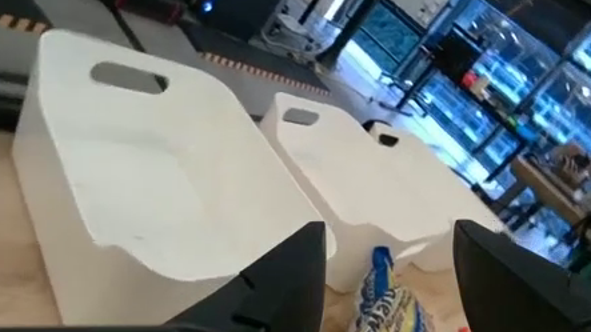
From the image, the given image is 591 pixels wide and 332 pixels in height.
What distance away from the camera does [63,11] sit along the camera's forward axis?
6.619 ft

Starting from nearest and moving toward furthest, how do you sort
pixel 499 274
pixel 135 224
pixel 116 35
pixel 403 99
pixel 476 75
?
1. pixel 499 274
2. pixel 135 224
3. pixel 116 35
4. pixel 476 75
5. pixel 403 99

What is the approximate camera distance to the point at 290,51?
126.72 inches

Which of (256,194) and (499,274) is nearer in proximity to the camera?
(499,274)

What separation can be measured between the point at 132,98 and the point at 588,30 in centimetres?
293.5

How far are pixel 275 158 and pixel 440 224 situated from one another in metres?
0.209

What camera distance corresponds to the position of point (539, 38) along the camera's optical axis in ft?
8.485

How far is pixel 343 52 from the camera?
10.980 ft

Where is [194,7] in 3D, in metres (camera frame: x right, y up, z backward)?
(-0.629, 1.005, -2.822)

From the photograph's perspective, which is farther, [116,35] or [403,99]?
[403,99]

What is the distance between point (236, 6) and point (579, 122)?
229.7 cm

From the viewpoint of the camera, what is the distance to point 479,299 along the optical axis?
3.33 inches

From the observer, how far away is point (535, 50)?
2600 mm

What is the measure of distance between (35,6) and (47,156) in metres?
2.027

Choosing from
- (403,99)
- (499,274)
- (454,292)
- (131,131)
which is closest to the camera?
(499,274)

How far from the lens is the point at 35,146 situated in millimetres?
271

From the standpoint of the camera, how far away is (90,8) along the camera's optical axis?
7.220 ft

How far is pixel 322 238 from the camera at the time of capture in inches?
3.73

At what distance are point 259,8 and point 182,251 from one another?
2.844m

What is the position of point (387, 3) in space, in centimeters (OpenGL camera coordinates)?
(68.5, 120.4, -312.6)

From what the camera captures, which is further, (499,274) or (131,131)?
(131,131)

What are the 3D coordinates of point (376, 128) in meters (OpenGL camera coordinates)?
(0.108, 0.049, -0.557)

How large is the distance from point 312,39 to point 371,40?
445mm
